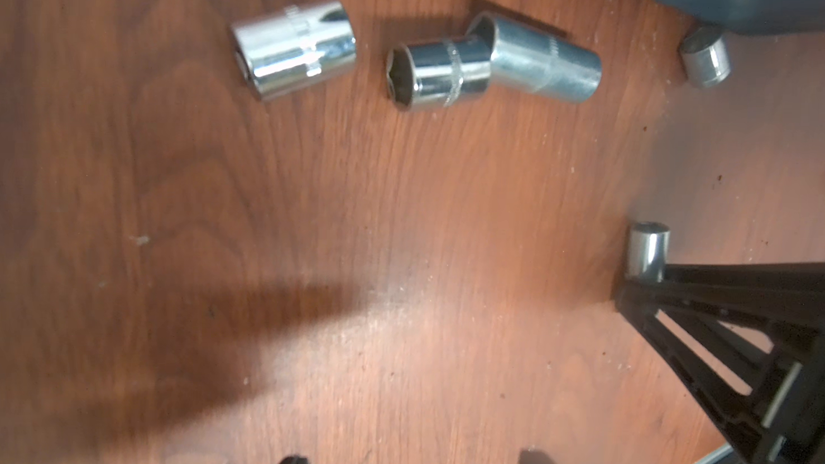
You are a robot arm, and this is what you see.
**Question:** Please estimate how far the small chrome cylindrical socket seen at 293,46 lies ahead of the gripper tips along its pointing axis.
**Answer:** ~0.030m

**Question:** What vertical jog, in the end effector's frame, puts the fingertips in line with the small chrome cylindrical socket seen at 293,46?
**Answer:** up: 0.088m

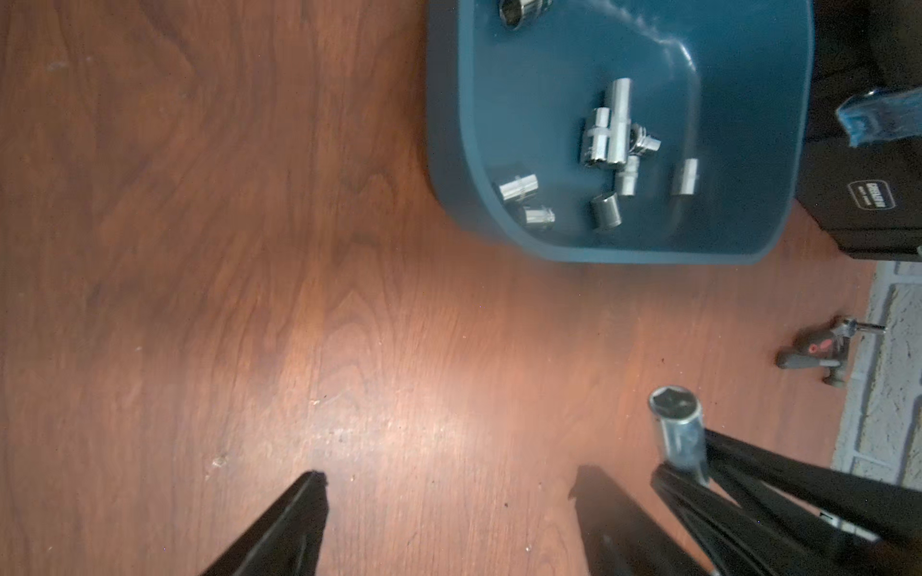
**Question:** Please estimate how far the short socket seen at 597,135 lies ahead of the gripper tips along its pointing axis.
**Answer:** ~0.162m

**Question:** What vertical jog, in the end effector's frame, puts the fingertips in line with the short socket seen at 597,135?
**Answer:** up: 0.079m

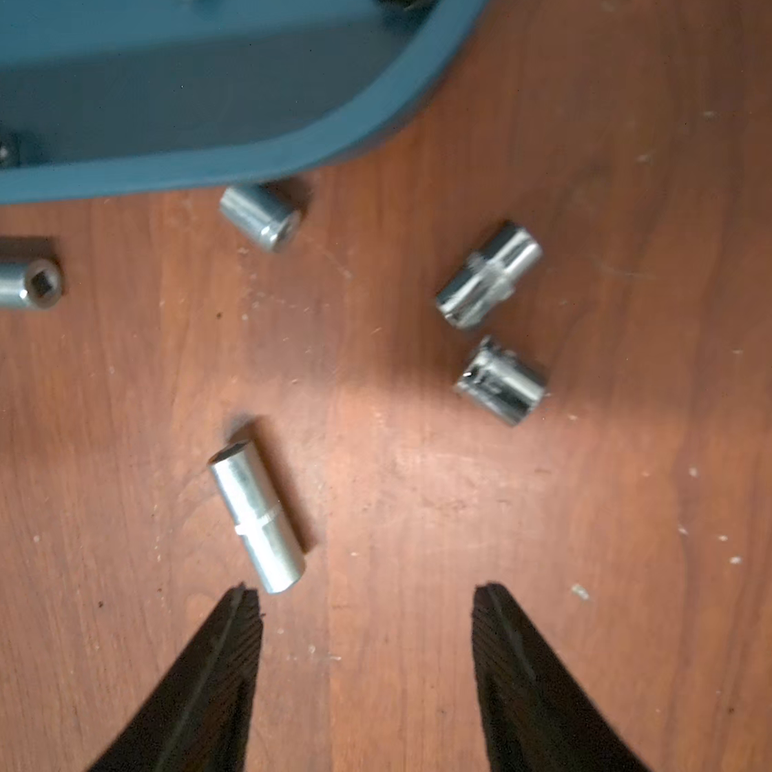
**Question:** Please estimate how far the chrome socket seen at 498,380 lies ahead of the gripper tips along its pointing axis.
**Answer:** ~0.049m

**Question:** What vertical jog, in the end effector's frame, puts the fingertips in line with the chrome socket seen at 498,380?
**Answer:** up: 0.025m

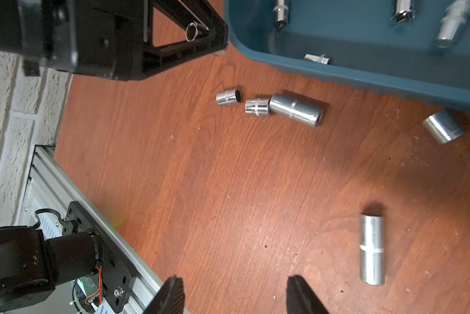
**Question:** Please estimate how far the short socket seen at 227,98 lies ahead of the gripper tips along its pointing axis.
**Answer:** ~0.186m

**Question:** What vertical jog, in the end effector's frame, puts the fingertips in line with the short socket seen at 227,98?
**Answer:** up: 0.034m

